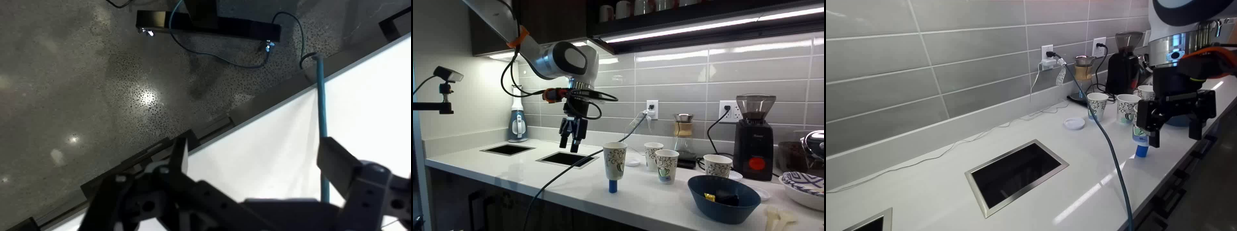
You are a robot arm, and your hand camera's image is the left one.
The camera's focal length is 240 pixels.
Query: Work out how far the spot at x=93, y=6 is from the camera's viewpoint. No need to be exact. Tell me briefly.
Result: Relative to the camera, the spot at x=93, y=6 sits at a depth of 46 inches.
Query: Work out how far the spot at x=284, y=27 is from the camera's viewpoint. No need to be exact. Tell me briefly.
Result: Relative to the camera, the spot at x=284, y=27 sits at a depth of 44 inches.
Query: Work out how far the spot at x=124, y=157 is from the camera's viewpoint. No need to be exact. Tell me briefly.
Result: Relative to the camera, the spot at x=124, y=157 sits at a depth of 48 inches.
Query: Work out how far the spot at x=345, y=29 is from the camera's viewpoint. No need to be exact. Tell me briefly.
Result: Relative to the camera, the spot at x=345, y=29 sits at a depth of 43 inches.
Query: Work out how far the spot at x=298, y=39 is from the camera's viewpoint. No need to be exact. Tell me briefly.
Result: Relative to the camera, the spot at x=298, y=39 sits at a depth of 44 inches.
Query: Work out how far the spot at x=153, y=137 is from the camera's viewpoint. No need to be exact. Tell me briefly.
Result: Relative to the camera, the spot at x=153, y=137 sits at a depth of 47 inches.
